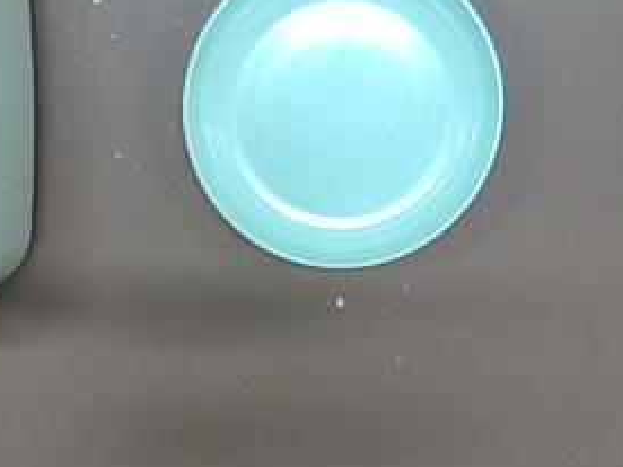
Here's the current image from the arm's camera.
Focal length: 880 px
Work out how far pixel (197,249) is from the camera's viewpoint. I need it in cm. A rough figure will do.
roughly 59 centimeters

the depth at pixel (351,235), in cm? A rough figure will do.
roughly 58 centimeters

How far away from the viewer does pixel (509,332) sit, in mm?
roughly 607 millimeters

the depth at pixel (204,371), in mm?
roughly 606 millimeters

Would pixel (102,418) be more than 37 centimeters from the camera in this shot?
yes

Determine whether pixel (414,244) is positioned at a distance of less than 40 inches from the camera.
yes

